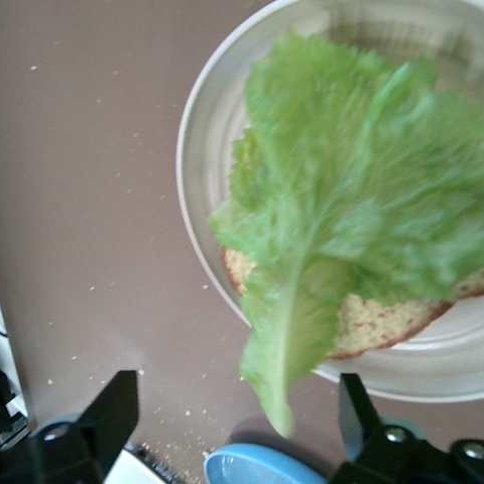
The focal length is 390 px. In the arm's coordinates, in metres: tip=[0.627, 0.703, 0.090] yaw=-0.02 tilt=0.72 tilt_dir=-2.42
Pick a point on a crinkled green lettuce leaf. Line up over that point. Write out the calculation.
Crinkled green lettuce leaf: pixel (371, 189)
Going straight down, the gripper lands at: (247, 379)
Gap right in the image: about 0.032 m
Gap up in the image: about 0.085 m
Image right, in the arm's axes = (cos(yaw), sin(yaw)) = (cos(-0.02), sin(-0.02)) = (1.000, -0.020)
Image up, in the arm's axes = (-sin(yaw), cos(yaw)) = (0.020, 1.000)
Move = gap right * image right + gap up * image up = 0.032 * (1.000, -0.020) + 0.085 * (0.020, 1.000) = (0.034, 0.084) m
Goal = tip + move = (0.627, 0.703) + (0.034, 0.084) = (0.661, 0.787) m
Length of the move = sqrt(0.034^2 + 0.084^2) = 0.091 m
Lined up to begin with (within 0.02 m)? 0.091 >= 0.02, so no
